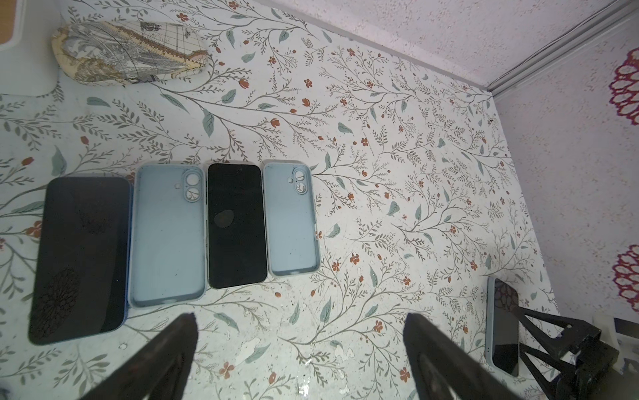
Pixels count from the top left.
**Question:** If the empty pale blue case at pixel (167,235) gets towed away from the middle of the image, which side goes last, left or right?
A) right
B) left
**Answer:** A)

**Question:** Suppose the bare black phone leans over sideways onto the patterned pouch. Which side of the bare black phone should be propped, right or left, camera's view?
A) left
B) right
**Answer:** A)

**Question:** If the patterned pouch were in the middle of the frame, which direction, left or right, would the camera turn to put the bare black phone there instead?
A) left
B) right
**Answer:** B)

